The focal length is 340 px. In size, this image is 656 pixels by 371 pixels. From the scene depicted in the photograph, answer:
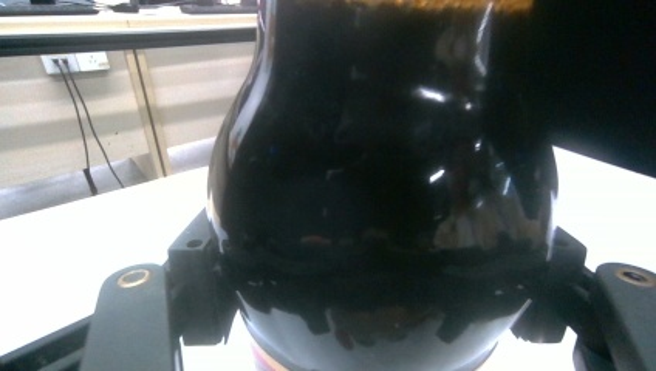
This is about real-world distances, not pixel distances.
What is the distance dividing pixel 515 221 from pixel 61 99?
1401mm

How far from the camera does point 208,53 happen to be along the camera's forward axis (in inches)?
53.68

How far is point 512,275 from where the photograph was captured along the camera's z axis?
0.063 metres

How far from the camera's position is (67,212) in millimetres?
349

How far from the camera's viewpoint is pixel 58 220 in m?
0.335

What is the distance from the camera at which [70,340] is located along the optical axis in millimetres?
63

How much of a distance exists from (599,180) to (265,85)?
50.9 centimetres

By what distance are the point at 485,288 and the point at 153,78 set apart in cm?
145.7

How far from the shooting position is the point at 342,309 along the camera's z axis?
0.064m

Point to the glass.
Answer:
(387, 178)

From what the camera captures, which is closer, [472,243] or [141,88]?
[472,243]

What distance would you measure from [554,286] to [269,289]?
0.062 metres

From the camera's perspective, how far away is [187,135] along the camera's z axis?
1.457m

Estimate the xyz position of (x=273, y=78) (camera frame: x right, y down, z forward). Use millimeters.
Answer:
(-10, -19, 61)

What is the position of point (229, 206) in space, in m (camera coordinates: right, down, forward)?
(-0.020, 0.004, 0.068)

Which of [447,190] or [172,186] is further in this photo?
[172,186]

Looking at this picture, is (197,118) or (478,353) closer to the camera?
(478,353)

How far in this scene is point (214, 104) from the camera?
1470 mm
